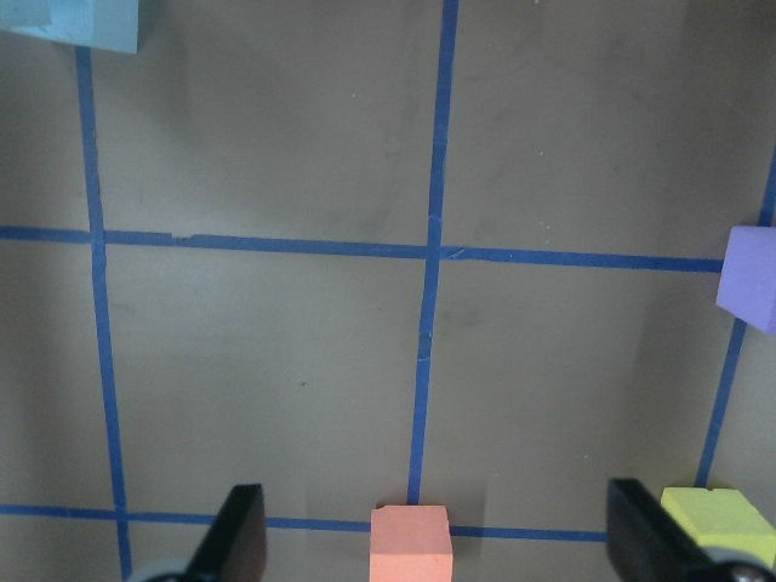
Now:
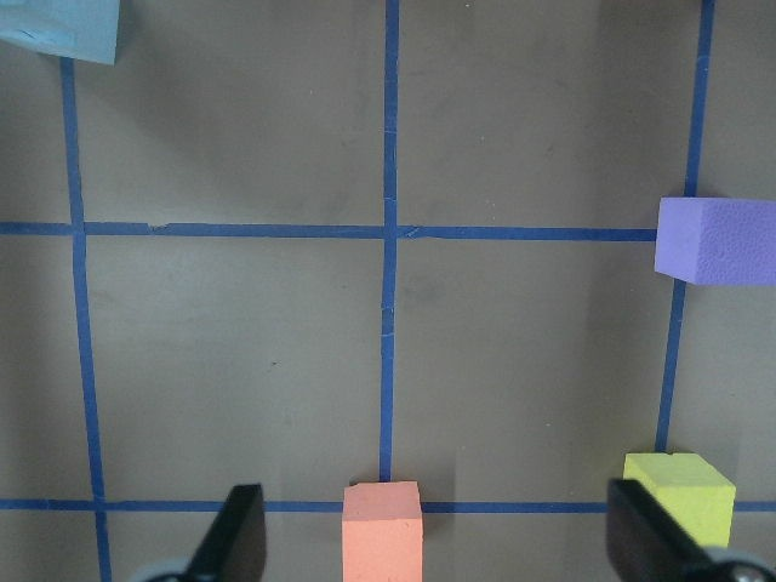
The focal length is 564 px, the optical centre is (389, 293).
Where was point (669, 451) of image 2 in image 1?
[710, 487]
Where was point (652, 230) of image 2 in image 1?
[719, 261]
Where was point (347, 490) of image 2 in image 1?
[374, 513]
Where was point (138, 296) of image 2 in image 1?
[161, 309]
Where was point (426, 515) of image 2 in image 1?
[454, 541]
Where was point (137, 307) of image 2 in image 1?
[160, 320]
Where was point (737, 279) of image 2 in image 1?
out of view
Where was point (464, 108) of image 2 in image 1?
[524, 120]
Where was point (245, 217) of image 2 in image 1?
[277, 231]
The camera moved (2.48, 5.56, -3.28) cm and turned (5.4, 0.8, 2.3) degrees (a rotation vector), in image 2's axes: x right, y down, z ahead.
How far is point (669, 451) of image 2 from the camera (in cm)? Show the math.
Match in image 1: (710, 487)
Lens distortion: small
Without the rotation = (710, 487) rotated by (-5.4, -0.8, -2.3) degrees = (720, 533)
Shift in y = 533 - 451 = 82 px
Pixels from centre = 533 - 293 = 240 px
Depth = (focal length * move down - pixels from centre * move ahead) / shift = (564 * 5.56 - 240 * (-3.28)) / 82 = (3135.84 - (-787.2)) / 82 = 3923.04 / 82 = 47.8 cm
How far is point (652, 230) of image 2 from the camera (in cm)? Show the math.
Match in image 1: (719, 261)
Lens distortion: small
Without the rotation = (719, 261) rotated by (-5.4, -0.8, -2.3) degrees = (707, 301)
Shift in y = 301 - 230 = 71 px
Pixels from centre = 301 - 293 = 8 px
Depth = (focal length * move down - pixels from centre * move ahead) / shift = (564 * 5.56 - 8 * (-3.28)) / 71 = (3135.84 - (-26.24)) / 71 = 3162.08 / 71 = 44.5 cm
